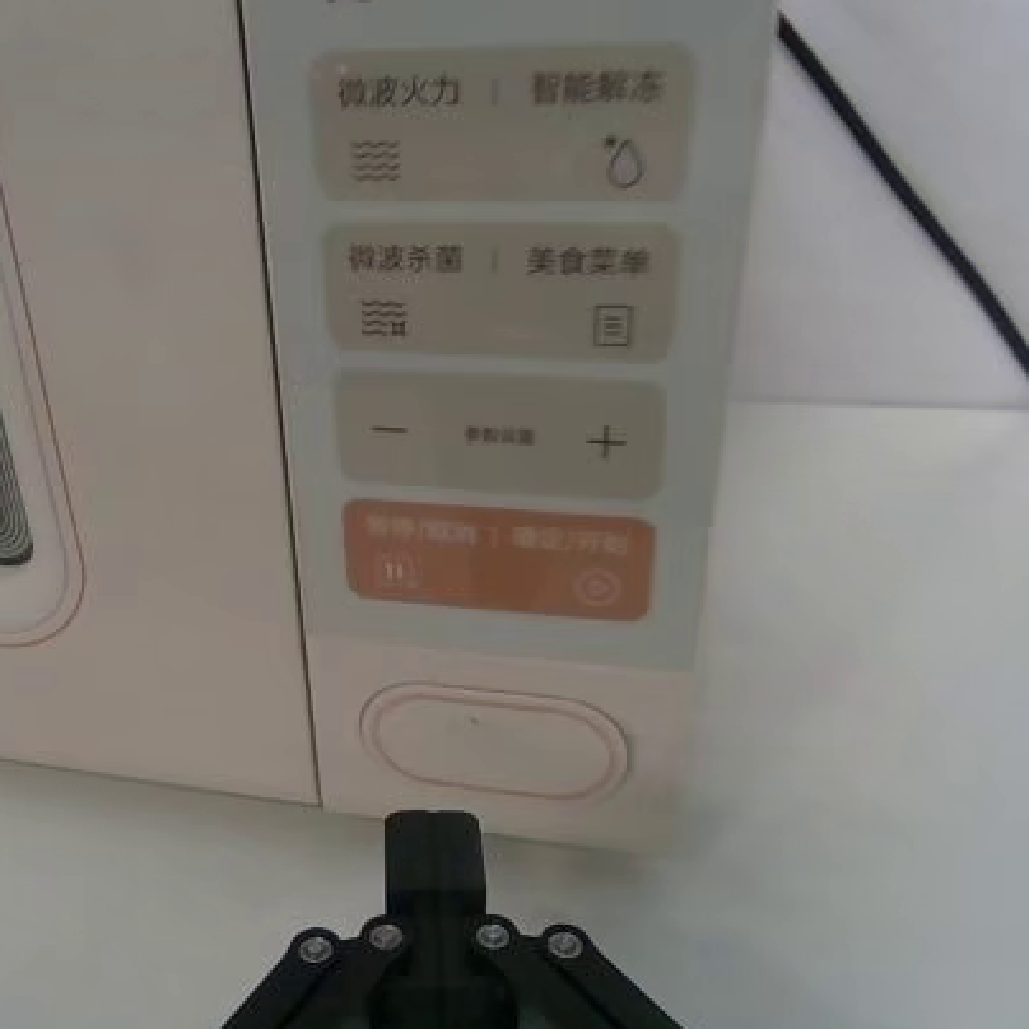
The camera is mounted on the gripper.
distance camera the button at (459, 739)
Answer in millimeters. Answer in JSON.
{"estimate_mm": 214}

The button at (459, 739) length in millimeters? Answer in JSON.
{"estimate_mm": 56}

